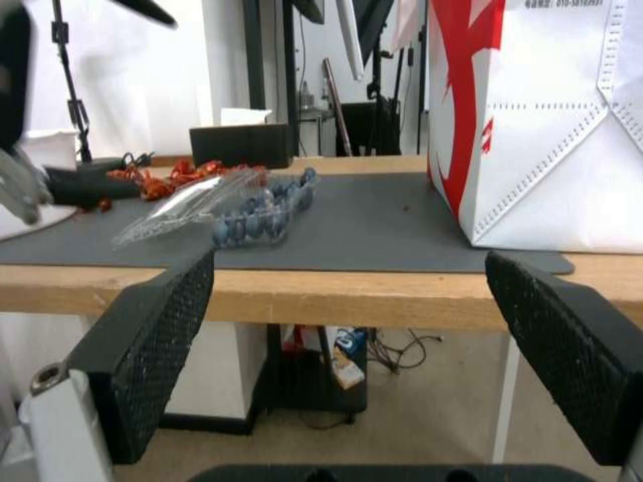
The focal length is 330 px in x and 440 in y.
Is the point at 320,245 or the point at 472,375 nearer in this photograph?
the point at 320,245

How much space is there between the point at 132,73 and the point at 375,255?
0.925 meters

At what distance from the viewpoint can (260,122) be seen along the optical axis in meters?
0.763

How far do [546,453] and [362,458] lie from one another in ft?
1.959

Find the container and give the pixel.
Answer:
(258,207)

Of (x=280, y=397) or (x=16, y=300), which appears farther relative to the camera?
(x=280, y=397)

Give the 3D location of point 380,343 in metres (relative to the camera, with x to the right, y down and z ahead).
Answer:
(0.274, 0.356, 1.550)

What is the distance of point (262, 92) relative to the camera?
1019 mm

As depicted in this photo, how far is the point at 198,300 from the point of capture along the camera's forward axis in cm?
10.7

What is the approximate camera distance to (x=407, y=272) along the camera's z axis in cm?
26.5

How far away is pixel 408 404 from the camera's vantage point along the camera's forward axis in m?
1.252

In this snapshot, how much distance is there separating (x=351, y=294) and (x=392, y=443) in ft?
3.357

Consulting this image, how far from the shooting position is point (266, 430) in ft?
3.863

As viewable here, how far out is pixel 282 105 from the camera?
1.365 m

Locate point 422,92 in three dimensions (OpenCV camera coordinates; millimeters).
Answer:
(737, -846, 2389)

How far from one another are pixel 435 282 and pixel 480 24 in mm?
170

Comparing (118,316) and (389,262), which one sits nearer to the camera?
(118,316)

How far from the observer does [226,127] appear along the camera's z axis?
0.739 m
